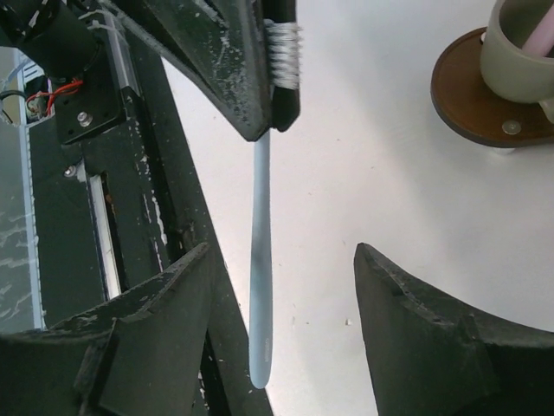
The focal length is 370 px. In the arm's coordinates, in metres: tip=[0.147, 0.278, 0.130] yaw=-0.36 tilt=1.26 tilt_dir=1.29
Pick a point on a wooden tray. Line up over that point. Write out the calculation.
Wooden tray: pixel (498, 123)
Going straight down, the gripper lands at: (329, 292)
Offset right in the picture ≈ 0.124 m
Offset up in the picture ≈ 0.105 m
Picture right, in the arm's axes = (cos(yaw), sin(yaw)) = (cos(-0.36), sin(-0.36)) = (0.936, -0.352)
Picture up, in the arm's axes = (-sin(yaw), cos(yaw)) = (0.352, 0.936)
Move = offset right × picture right + offset up × picture up = 0.124 × (0.936, -0.352) + 0.105 × (0.352, 0.936) = (0.153, 0.055) m
New position = tip + move = (0.147, 0.278) + (0.153, 0.055) = (0.300, 0.333) m
Length of the move = √(0.153² + 0.055²) = 0.163 m
Lined up already (within 0.02 m)? 0.163 ≥ 0.02, so no
